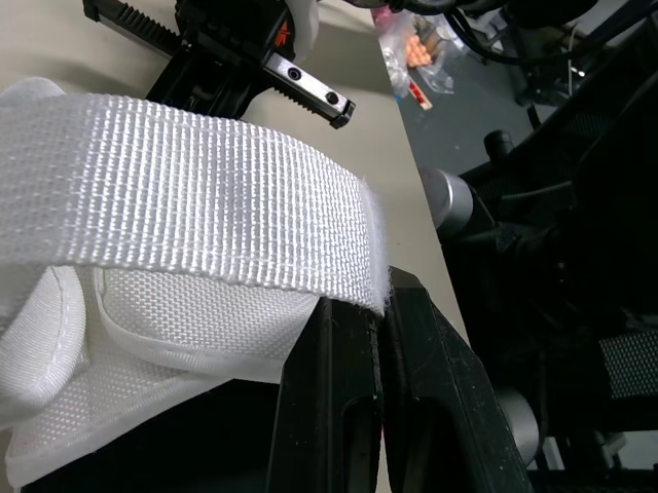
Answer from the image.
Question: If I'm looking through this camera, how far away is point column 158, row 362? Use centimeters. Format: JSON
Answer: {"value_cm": 11.1}

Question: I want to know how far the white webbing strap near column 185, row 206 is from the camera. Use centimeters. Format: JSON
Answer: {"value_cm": 5.8}

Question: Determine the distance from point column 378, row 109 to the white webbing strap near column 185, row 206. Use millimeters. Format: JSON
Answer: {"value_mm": 260}

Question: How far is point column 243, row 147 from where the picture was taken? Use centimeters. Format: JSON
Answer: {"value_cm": 6.4}

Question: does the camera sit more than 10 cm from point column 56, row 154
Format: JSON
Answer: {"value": false}

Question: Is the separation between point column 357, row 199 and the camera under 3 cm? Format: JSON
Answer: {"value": false}

